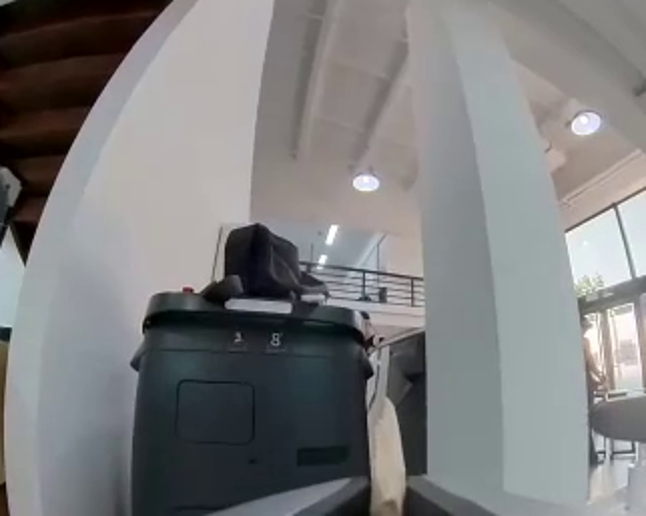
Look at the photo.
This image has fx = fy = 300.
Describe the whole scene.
A large dark bin with a black bag on its lid stands between a white wall and a white pillar in a bright, high-ceilinged building. Behind it there is an upper level with a dark railing, and round lights hang overhead. Tall windows let in daylight on the right, and the underside of something brown and stepped shows at the top left.

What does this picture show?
It shows a low view of an indoor space with white walls, a pillar, ceiling lights and a big dark container in front.

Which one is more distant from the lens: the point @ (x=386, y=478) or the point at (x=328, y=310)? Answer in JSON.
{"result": "point at (x=328, y=310)"}

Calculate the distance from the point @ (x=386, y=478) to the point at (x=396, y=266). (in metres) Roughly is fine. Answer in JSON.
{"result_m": 6.8}

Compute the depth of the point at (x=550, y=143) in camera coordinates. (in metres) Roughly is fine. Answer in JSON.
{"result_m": 4.7}

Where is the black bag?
The black bag is on top of the large dark bin.

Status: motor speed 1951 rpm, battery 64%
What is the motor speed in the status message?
1951 rpm

